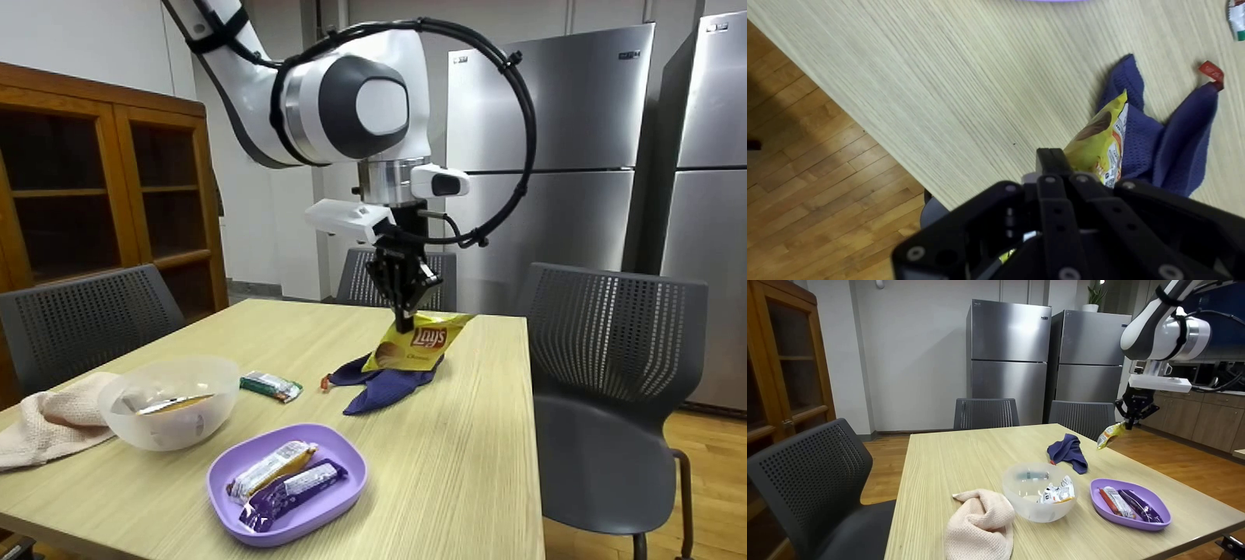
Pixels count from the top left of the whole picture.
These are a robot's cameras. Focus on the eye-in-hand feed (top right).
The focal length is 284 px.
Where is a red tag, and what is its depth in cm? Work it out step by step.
Position in the image: (1212, 73)
Opposite edges: (1203, 63), (1223, 84)
Apparent size = √((1223 - 1203)² + (84 - 63)²) = 29 px
True size ≈ 3.3 cm
Distance = focal length × true size / apparent size = 284 × 3.3 / 29 = 32.3 cm
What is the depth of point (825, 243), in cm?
134.8
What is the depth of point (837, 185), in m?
1.212
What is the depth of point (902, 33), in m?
0.300
